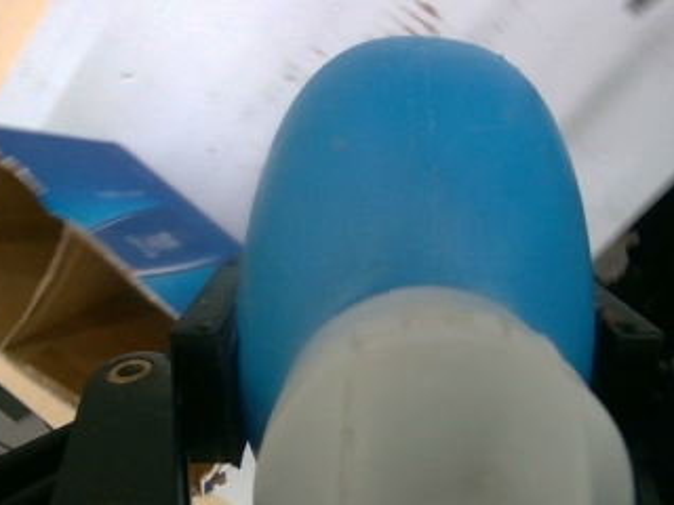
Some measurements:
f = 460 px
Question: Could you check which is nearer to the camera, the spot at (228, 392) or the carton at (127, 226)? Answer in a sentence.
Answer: In the depth comparison of the spot at (228, 392) and the carton at (127, 226), the closer one is the spot at (228, 392).

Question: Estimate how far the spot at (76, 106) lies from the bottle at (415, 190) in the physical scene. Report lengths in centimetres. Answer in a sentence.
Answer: The distance from the bottle at (415, 190) to the spot at (76, 106) is 45.2 cm.

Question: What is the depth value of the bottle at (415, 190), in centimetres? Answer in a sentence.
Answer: From the viewpoint of this photo, the bottle at (415, 190) is 7.2 cm away.

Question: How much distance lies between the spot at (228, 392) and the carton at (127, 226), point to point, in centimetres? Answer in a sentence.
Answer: distance from the spot at (228, 392) to the carton at (127, 226) is roughly 26.1 cm

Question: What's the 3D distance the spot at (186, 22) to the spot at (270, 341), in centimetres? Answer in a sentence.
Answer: Measured point to point, the spot at (186, 22) and the spot at (270, 341) are 41.3 cm apart.

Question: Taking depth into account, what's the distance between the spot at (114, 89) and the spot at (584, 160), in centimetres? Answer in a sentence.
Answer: The distance of the spot at (114, 89) from the spot at (584, 160) is about 42.9 cm.

